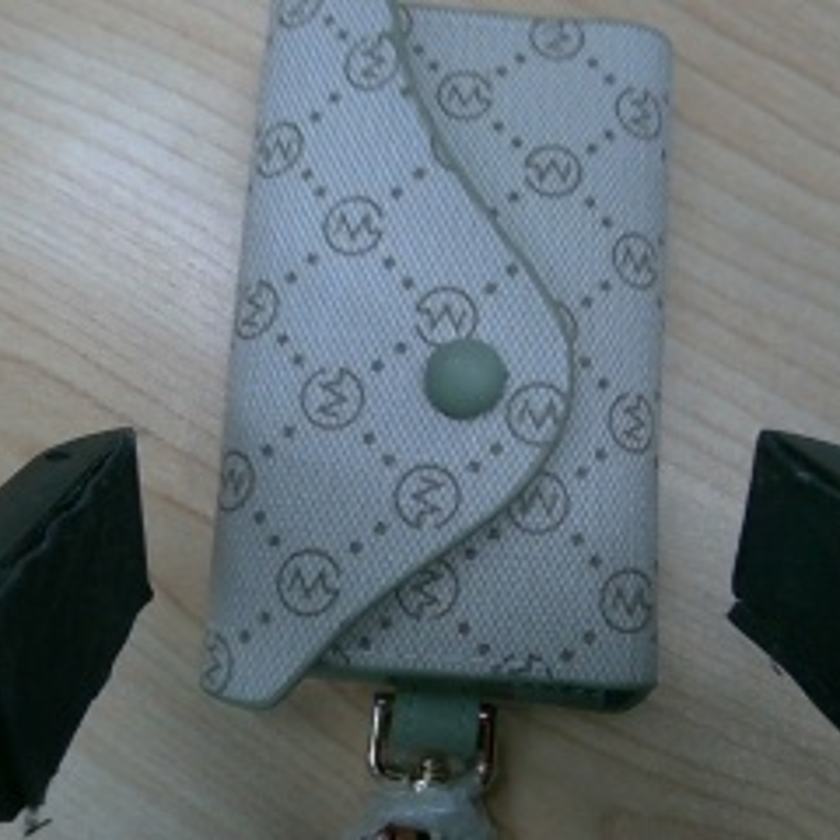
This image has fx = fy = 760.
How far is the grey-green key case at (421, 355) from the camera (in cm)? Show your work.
True span ≈ 6.0 cm
Opposite edges: (236, 351), (656, 361)
Apparent span = √((656 − 236)² + (361 − 351)²) = 420 px
Depth = focal length × true span ÷ apparent span = 760 × 6.0 ÷ 420 = 10.9 cm
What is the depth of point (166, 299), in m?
0.131
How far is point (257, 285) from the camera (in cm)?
10.8
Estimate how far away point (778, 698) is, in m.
0.118
